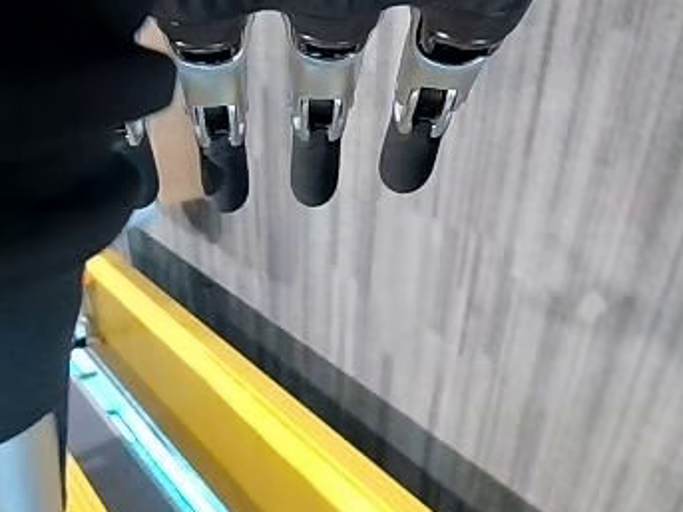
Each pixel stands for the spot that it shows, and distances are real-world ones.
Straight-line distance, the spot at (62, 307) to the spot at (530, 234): 73.1 cm.
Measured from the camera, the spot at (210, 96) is 15.5 cm away.
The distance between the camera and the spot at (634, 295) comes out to 68.8 cm.
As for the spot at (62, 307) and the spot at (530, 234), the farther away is the spot at (530, 234).
